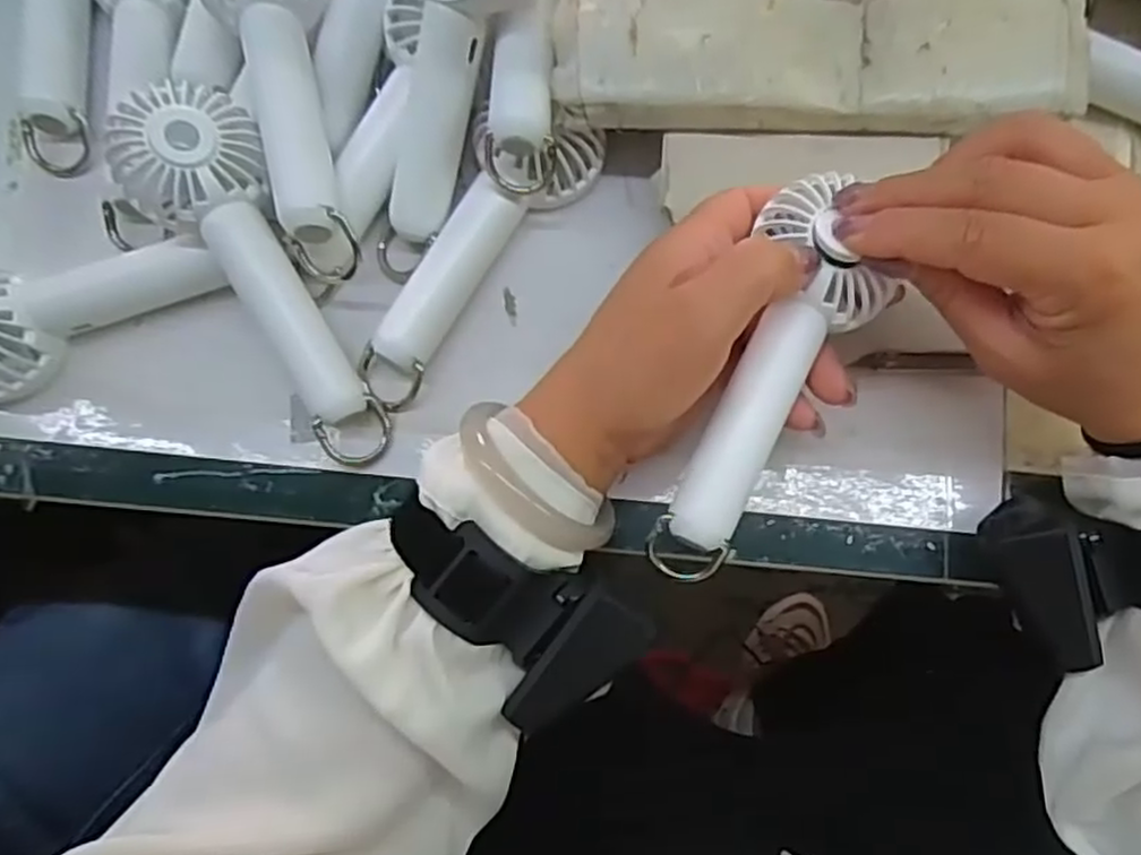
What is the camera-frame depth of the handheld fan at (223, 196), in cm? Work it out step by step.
Opposite edges: (116, 107), (369, 408)
True size across the view: about 16.3 cm
Size in pixels = sqrt((369 - 116)^2 + (408 - 107)^2) = 393 px
Focal length: about 790 px
Distance = focal length * true size / size in pixels = 790 * 16.3 / 393 = 32.8 cm
